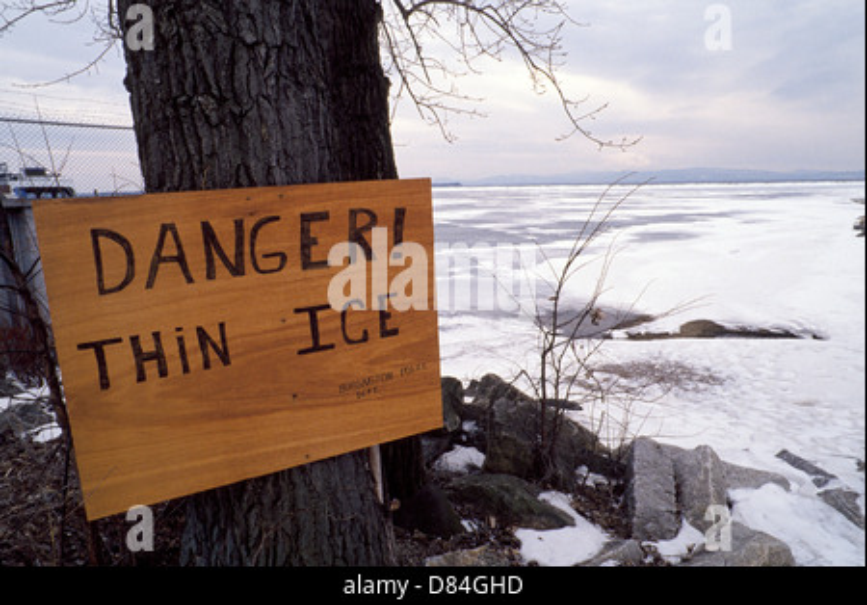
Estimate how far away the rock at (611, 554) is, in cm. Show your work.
Edge pixels: (577, 563), (643, 562)
Real span ≈ 34.5 cm
Apparent span = √((643 − 577)² + (563 − 562)²) = 66 px
Focal length ≈ 490 px
Distance from the camera = focal length × real span / apparent span = 490 × 34.5 / 66 = 256.1 cm
